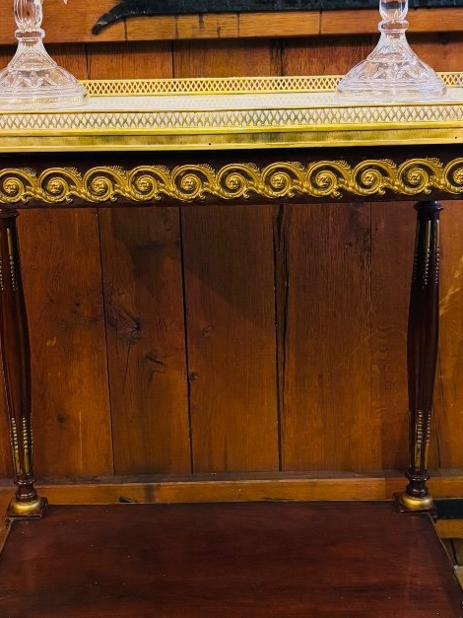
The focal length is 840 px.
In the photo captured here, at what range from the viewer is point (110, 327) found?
1.58 m

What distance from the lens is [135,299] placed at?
61.6 inches

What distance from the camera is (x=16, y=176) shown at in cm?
99

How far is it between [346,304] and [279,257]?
154 millimetres

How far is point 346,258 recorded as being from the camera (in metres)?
1.55

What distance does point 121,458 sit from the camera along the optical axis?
1.65m

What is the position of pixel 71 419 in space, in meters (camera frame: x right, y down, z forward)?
(-0.31, 0.21, 1.63)

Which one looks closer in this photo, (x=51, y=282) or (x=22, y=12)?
(x=22, y=12)

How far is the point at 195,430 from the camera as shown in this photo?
5.38 ft

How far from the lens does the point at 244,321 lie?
158cm

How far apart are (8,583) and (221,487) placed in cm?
47

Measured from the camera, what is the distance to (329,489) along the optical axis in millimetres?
1646

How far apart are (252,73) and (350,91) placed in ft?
1.22

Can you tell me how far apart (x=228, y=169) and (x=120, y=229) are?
0.57 metres

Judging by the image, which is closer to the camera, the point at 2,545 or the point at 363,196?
the point at 363,196

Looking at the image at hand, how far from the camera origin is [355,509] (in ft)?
4.93

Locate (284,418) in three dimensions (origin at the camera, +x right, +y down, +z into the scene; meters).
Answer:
(0.10, 0.21, 1.63)

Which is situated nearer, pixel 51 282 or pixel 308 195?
pixel 308 195

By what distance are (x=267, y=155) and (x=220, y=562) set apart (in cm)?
69

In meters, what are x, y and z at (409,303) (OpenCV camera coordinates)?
(0.32, -0.01, 1.54)

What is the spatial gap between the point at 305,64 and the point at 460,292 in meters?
0.51
